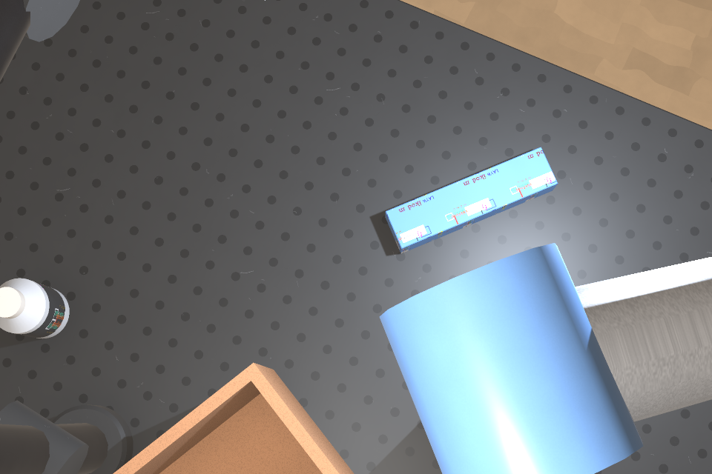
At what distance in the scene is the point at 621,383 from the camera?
0.489m

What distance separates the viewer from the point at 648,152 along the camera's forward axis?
1131 millimetres

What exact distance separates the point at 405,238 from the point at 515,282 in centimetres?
61.7

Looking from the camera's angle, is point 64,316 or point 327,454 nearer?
point 327,454

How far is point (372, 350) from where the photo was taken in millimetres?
1104

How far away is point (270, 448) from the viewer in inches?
42.82

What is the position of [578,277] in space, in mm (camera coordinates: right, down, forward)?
(239, 43, 1111)

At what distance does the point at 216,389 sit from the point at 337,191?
0.818 ft

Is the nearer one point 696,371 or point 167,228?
point 696,371

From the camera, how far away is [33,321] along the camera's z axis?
1034 mm

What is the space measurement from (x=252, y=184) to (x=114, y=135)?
16.5 cm

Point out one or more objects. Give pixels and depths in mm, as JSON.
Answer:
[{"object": "bottle", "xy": [32, 309], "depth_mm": 1029}]

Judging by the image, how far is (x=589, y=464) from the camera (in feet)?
1.488

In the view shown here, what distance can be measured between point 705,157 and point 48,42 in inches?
29.19

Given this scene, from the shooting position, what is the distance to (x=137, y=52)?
116.6cm

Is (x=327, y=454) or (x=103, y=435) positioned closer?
(x=327, y=454)

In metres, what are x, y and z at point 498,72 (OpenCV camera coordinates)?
(0.158, -0.183, 1.151)

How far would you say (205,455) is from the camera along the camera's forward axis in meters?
1.088
